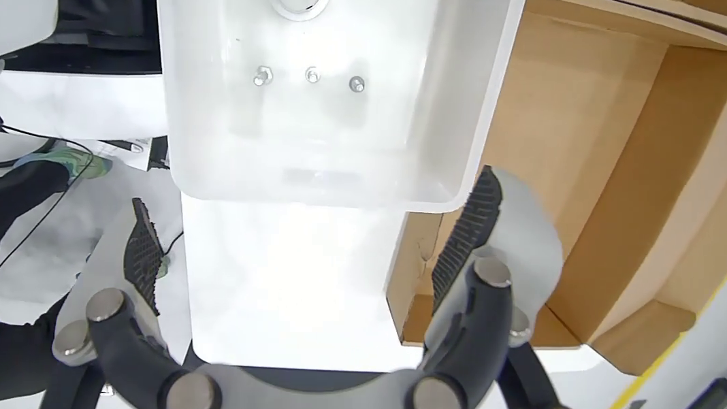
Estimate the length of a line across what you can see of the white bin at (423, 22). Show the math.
Physical size: about 19.3 cm
Opposite edges: (159, 21), (517, 21)
Apparent size = 517 - 159 = 358 px
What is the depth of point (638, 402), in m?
1.657
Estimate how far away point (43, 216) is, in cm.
109.7
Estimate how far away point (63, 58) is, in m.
0.618
